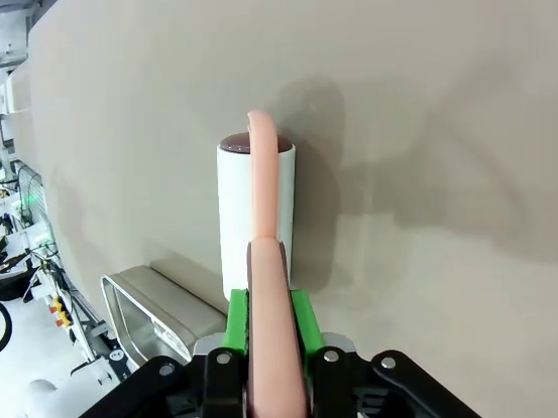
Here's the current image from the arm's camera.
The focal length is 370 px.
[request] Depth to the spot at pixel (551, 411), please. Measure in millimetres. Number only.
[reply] 142
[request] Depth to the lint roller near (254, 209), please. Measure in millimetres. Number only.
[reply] 169
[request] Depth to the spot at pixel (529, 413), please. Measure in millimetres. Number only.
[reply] 152
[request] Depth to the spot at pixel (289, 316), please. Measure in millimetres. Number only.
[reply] 124
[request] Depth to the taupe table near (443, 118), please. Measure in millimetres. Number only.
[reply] 152
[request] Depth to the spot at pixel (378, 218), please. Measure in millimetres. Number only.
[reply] 191
